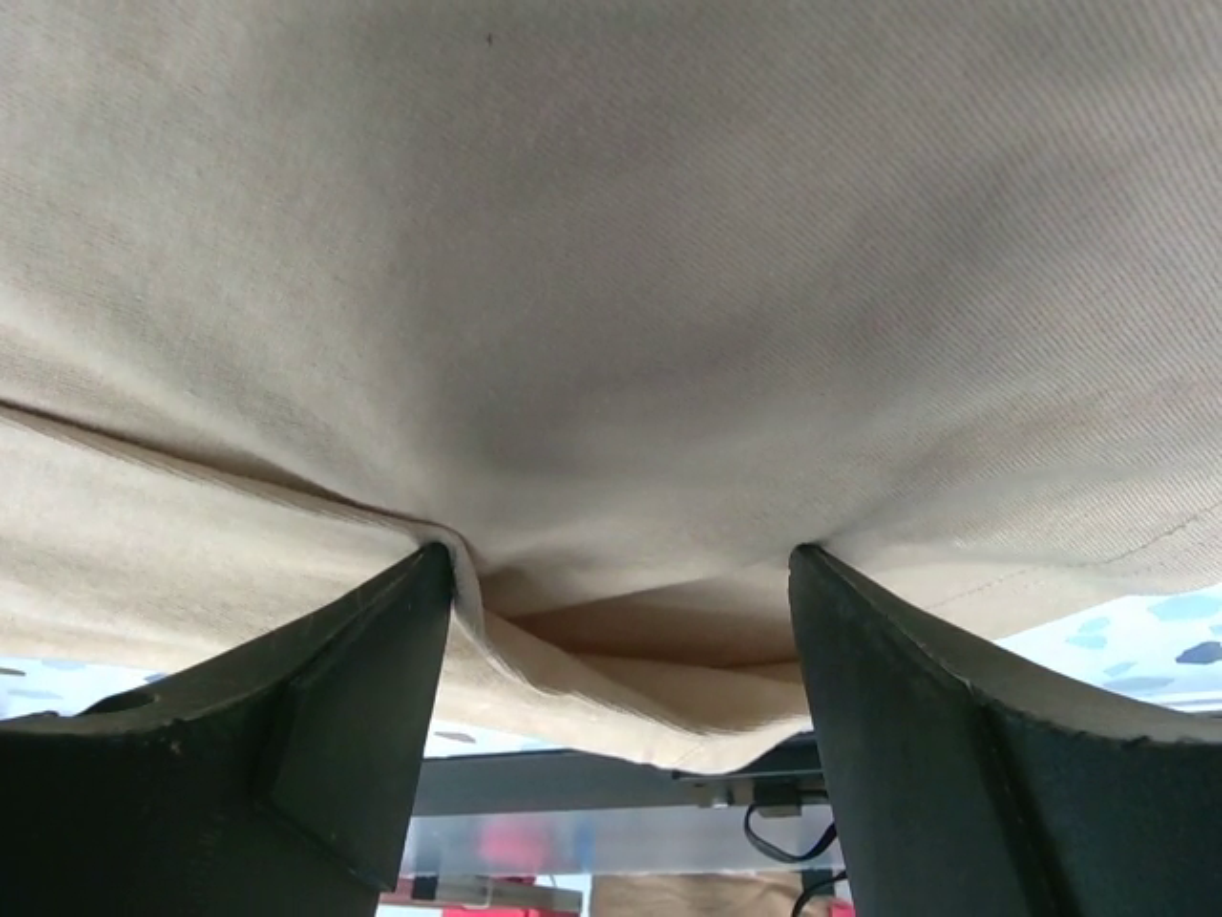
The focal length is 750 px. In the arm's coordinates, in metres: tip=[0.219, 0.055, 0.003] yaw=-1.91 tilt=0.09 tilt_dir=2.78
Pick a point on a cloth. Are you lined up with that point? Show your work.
Cloth: pixel (617, 297)
Going straight down, the gripper lands at: (619, 560)
Offset right in the image ~ 0.001 m
Offset up in the image ~ 0.070 m
Image right, in the arm's axes = (cos(yaw), sin(yaw)) = (cos(-1.91), sin(-1.91)) = (-0.333, -0.943)
Image up, in the arm's axes = (-sin(yaw), cos(yaw)) = (0.943, -0.333)
Move = offset right * image right + offset up * image up = 0.001 * (-0.333, -0.943) + 0.070 * (0.943, -0.333) = (0.066, -0.024) m
Target = tip + move = (0.219, 0.055) + (0.066, -0.024) = (0.285, 0.031) m
Distance to move = sqrt(0.066**2 + (-0.024)**2) = 0.070 m
Lined up (within 0.02 m)? 0.070 >= 0.02, so no
